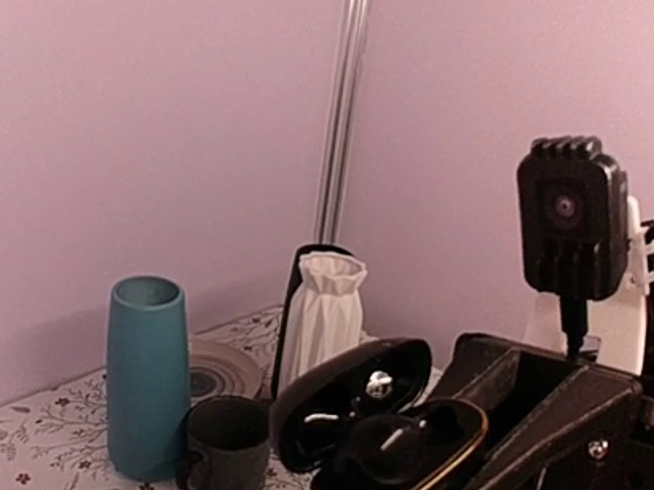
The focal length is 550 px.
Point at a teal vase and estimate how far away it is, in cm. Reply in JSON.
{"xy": [149, 375], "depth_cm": 49.8}
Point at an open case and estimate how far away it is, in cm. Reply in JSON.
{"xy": [393, 479], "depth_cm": 11.1}
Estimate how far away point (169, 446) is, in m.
0.541
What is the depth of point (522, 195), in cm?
17.4
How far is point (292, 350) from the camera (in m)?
0.572
